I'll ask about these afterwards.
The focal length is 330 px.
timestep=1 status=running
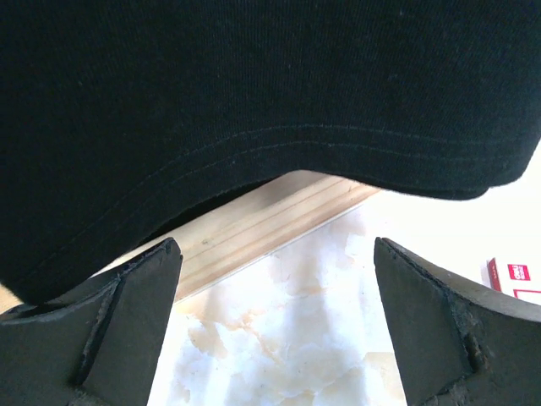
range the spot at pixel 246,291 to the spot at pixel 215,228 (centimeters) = 6
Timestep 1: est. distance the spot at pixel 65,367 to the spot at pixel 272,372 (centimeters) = 14
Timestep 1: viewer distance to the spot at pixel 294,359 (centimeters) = 19
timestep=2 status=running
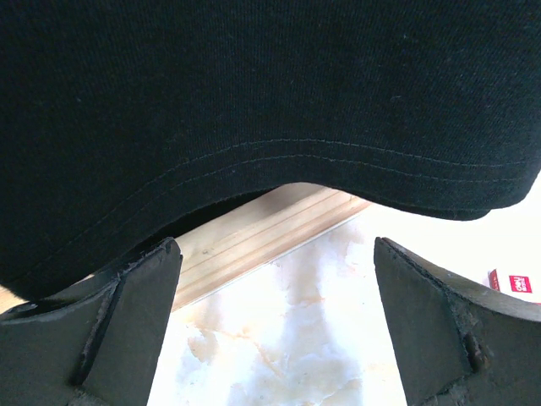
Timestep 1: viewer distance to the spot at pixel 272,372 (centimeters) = 19
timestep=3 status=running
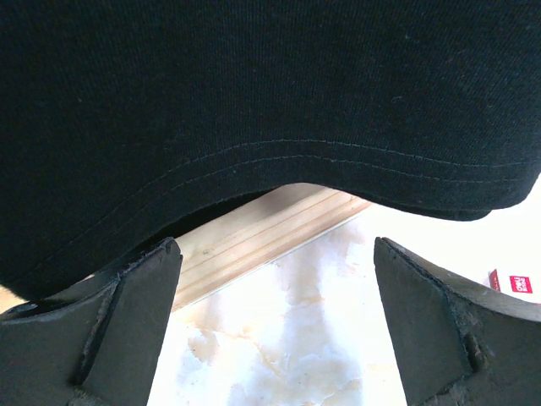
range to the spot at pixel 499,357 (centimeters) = 6
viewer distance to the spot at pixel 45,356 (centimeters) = 6
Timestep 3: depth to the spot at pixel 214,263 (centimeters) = 20
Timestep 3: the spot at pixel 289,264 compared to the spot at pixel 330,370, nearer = spot at pixel 330,370
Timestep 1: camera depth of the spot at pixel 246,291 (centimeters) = 22
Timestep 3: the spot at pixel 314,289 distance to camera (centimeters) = 22
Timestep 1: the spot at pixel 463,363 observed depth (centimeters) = 8
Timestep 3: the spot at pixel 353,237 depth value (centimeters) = 23
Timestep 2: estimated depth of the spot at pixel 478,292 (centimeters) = 8
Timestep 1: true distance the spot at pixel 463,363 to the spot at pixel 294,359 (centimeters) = 13
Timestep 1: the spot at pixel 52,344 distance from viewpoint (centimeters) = 7
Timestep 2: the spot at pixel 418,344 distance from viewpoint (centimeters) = 10
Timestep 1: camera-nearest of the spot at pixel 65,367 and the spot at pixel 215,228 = spot at pixel 65,367
